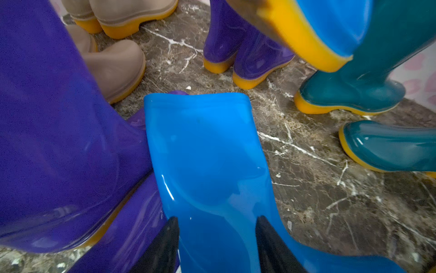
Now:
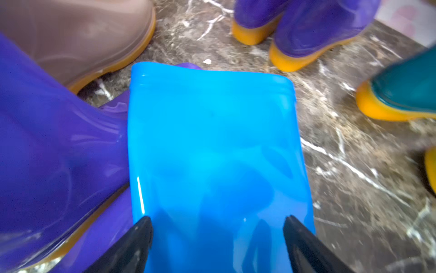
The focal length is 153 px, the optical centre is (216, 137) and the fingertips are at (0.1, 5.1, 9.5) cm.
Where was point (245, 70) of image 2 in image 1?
[217, 91]
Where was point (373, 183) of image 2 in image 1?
[312, 155]
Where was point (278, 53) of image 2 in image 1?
[238, 77]
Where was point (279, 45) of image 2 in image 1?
[238, 72]
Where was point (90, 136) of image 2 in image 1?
[127, 139]
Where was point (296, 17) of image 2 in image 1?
[245, 53]
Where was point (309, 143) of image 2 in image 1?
[267, 135]
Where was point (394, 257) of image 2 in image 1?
[331, 200]
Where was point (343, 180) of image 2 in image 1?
[293, 157]
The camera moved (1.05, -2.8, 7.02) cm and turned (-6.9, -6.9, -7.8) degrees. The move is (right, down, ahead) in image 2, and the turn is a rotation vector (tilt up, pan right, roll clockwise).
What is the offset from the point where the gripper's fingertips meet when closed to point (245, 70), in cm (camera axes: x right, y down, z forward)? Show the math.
Same point in image 1: (217, 91)
Lens distortion: small
Without the rotation = (217, 91) rotated by (6.9, 6.9, 7.8) degrees = (244, 71)
Shift in x = 244 - 245 = -1 px, too small to triangulate
Depth ≈ 23.4 cm
Right of the camera ≈ 4.5 cm
Down from the camera ≈ -9.5 cm
Offset = (right, down, depth) - fingertips = (4.5, -9.5, 23.4) - (0.1, 5.1, 9.5) = (4.4, -14.6, 13.9) cm
Between the fingers? no
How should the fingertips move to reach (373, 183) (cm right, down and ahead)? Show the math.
Same point in image 1: (312, 155)
Lens distortion: small
Without the rotation = (312, 155) rotated by (6.9, 6.9, 7.8) degrees = (336, 152)
Shift in x = 336 - 373 = -37 px
Pixels from centre = 336 - 216 = 120 px
Depth = (focal length · move right - pixels from centre · move ahead) / shift = (153 · 1.05 - 120 · 7.02) / (-37) = (160.65 - 842.4) / (-37) = -681.75 / (-37) = 18.4 cm
Right of the camera ≈ 19.0 cm
Down from the camera ≈ 5.2 cm
Offset = (right, down, depth) - fingertips = (19.0, 5.2, 18.4) - (0.1, 5.1, 9.5) = (18.9, 0.1, 8.9) cm
Between the fingers? no
